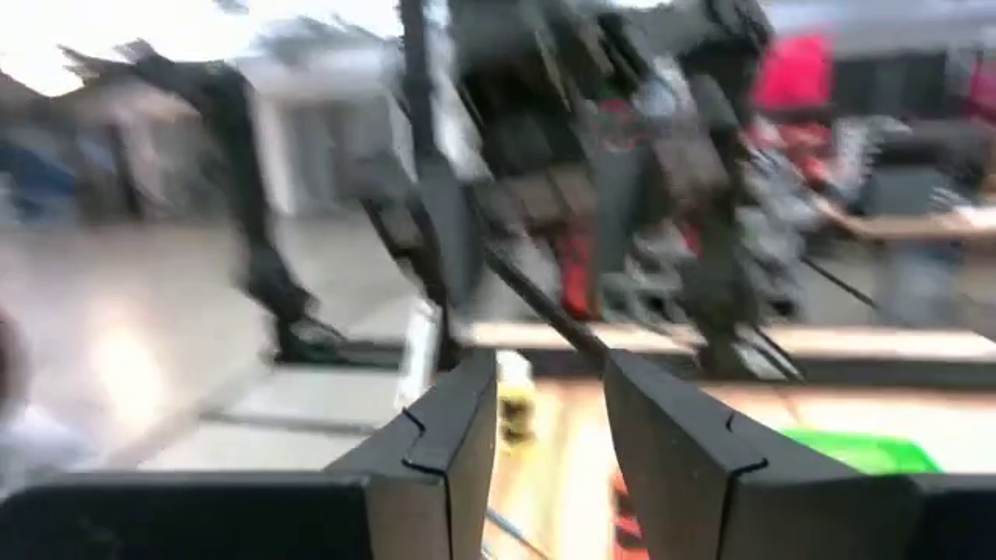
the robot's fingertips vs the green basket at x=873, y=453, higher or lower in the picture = higher
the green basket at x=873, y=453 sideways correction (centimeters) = 29.6 to the right
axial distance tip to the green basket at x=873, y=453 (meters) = 0.240
